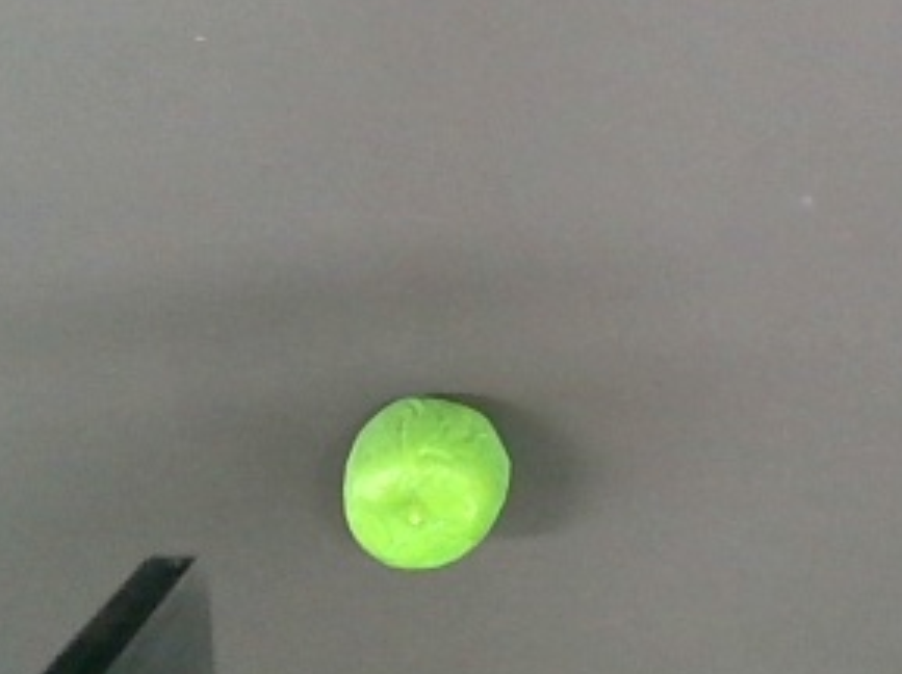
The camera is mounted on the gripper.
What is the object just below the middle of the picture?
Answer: It is a bright green, roundish object that looks like a fruit or vegetable, with a small dimple on it.
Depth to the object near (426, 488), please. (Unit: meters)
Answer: 0.539 m.
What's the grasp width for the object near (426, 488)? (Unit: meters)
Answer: 0.076 m.
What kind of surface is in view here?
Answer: A plain grey surface
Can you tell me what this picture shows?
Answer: A single bright green, rounded object sits on a plain grey surface, with a dark pointed piece, likely part of the gripper, at the lower left edge.
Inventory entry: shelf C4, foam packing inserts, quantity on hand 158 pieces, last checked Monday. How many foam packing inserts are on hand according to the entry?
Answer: There are 158 pieces on hand.
